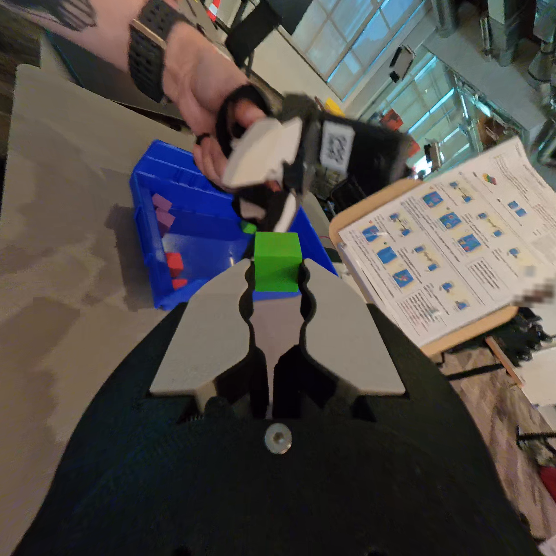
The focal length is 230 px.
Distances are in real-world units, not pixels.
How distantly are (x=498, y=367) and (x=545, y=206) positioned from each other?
87.05 inches

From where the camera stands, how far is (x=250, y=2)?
3.408 metres

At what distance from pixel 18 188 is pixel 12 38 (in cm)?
200.6

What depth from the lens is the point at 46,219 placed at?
0.268m

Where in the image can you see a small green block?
(248, 227)

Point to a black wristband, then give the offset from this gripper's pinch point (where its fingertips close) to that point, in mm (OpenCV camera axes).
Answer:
(150, 51), offset (-109, -186, 56)

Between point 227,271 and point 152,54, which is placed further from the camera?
point 152,54

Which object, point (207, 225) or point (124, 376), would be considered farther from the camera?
point (207, 225)

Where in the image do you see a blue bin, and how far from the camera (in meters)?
(144, 228), 0.291 meters

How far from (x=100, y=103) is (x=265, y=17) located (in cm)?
208.3

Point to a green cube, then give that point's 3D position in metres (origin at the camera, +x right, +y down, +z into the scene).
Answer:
[277,261], at (0.000, -0.009, 0.123)

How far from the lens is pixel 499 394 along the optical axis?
3622mm

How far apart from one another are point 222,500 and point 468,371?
2824 mm

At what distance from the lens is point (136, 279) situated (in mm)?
297

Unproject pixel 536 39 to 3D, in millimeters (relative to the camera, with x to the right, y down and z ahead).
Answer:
(3751, -3465, 3385)

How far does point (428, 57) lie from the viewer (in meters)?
4.803

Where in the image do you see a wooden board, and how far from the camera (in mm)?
[376, 203], 519 mm

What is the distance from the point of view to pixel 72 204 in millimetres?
294

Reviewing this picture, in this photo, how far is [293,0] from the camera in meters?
2.706

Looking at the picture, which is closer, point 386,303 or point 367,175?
point 367,175

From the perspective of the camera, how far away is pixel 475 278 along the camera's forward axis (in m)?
0.447

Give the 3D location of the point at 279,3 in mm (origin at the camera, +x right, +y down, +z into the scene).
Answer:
(12, -3163, 2692)
